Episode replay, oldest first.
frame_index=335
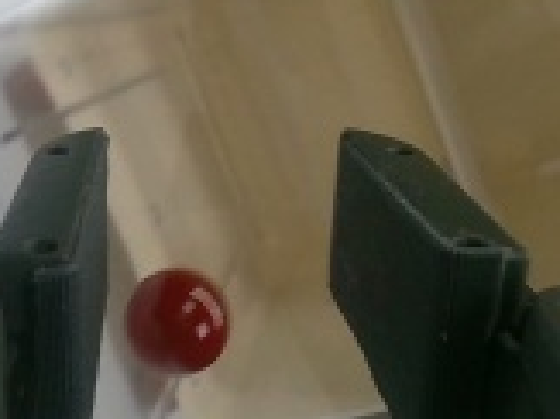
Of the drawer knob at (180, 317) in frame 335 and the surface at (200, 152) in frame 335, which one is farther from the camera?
the surface at (200, 152) in frame 335
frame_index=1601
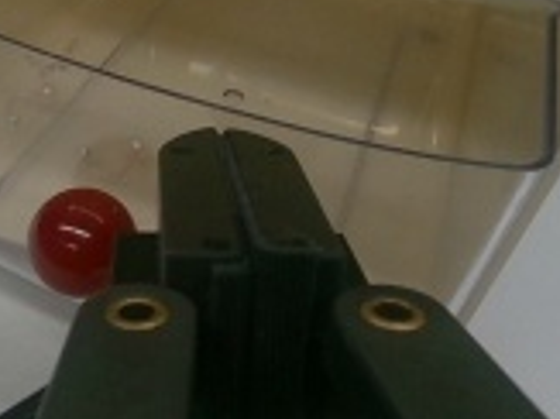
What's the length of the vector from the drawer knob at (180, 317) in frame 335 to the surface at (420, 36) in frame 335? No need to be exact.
8 centimetres
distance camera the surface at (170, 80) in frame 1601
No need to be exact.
21 centimetres
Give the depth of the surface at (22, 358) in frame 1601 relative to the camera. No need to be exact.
16 centimetres
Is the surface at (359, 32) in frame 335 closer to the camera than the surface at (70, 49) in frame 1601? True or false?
true
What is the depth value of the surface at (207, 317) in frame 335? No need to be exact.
12 centimetres
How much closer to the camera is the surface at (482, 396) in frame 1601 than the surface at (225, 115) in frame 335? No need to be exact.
12 centimetres
